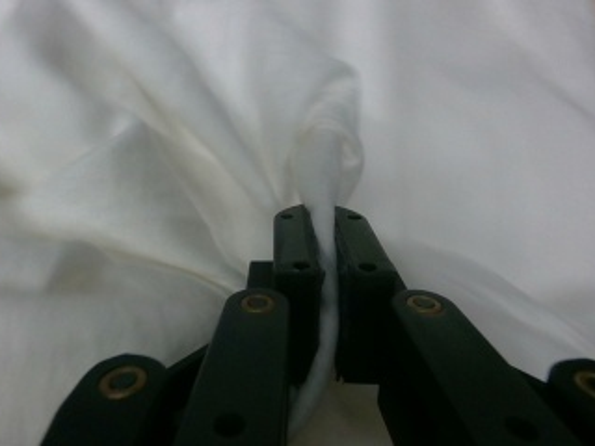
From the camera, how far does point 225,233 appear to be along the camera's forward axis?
130 mm

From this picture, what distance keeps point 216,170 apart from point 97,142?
46mm

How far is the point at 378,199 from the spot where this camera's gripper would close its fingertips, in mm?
44

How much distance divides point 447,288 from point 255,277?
6.9 centimetres

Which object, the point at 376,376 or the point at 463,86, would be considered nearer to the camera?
the point at 376,376

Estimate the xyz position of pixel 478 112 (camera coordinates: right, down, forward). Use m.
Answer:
(0.074, -0.045, 0.169)

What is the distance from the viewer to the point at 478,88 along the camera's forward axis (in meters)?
0.173

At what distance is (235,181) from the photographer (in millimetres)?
141

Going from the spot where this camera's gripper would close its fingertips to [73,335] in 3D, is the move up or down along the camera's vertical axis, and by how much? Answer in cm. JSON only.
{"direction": "down", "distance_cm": 2.1}

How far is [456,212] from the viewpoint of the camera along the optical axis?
0.143 m

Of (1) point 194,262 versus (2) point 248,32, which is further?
(2) point 248,32

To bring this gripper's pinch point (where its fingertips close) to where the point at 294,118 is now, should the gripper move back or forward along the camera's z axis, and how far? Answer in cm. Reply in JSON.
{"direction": "forward", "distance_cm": 4.2}

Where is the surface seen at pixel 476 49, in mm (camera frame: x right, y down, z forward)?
(79, -76, 181)

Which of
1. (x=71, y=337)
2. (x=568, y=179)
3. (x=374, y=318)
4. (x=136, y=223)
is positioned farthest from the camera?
(x=568, y=179)

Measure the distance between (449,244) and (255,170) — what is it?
0.070m

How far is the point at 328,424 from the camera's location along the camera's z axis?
0.308 ft

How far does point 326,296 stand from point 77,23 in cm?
16.7

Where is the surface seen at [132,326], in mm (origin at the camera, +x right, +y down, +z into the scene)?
(-44, 28, 106)

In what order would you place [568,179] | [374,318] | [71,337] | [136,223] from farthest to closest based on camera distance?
[568,179], [136,223], [71,337], [374,318]

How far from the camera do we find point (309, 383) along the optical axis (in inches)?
3.17

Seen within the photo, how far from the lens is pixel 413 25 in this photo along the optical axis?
0.599 ft

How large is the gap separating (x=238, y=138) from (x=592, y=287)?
127 mm

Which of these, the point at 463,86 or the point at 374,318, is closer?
the point at 374,318

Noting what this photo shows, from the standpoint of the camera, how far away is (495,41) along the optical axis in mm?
183

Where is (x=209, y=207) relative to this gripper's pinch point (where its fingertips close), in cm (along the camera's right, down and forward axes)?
(-3.3, -1.4, 2.4)

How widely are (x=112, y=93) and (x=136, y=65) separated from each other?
0.016 metres

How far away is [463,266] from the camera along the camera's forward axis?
13.2 cm
